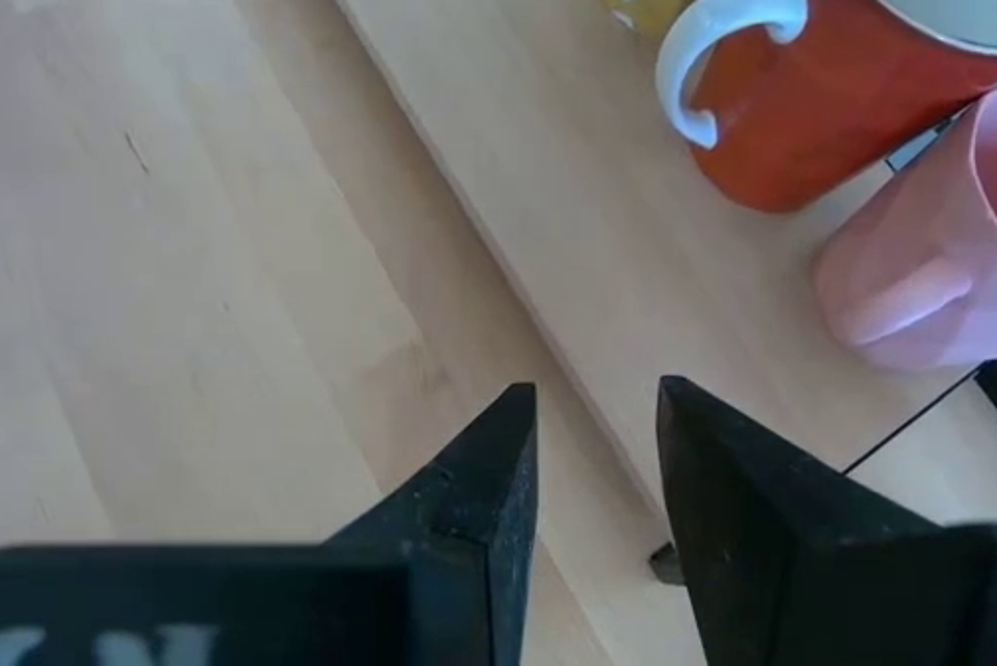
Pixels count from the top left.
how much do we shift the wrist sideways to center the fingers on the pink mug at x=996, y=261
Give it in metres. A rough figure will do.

right by 0.13 metres

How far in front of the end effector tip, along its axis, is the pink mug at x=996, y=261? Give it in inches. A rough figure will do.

~4 inches

